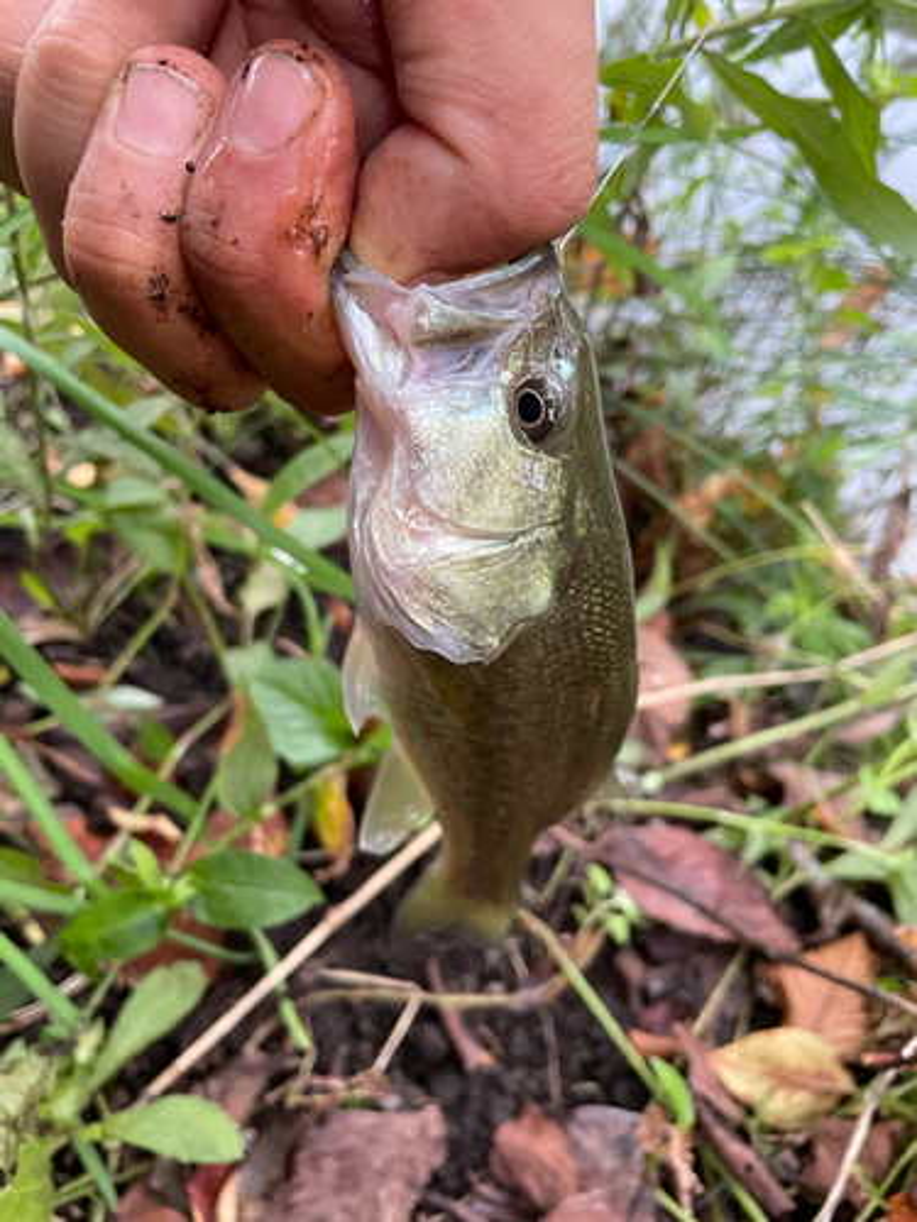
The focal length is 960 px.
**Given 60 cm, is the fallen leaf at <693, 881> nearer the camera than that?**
yes

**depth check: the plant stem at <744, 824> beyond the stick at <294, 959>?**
yes

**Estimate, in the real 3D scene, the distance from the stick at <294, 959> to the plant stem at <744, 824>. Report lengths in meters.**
about 0.127 m

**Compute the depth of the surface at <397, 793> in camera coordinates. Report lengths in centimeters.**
about 22.2 cm

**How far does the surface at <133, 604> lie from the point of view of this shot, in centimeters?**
about 28.8 cm

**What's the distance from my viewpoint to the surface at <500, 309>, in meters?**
about 0.151 m

